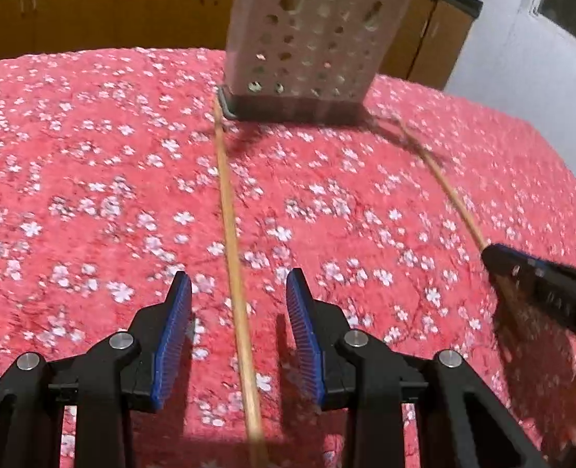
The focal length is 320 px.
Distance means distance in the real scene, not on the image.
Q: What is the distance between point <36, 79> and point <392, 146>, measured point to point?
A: Somewhere around 36.5cm.
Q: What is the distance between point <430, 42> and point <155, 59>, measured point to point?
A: Somewhere around 178.4cm.
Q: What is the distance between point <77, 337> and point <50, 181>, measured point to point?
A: Somewhere around 10.9cm.
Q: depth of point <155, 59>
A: Point <155, 59> sits about 28.3cm away.
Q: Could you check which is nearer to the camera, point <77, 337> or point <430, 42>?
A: Point <77, 337>, it seems.
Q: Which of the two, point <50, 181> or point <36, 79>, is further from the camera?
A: I'd go with point <36, 79>.
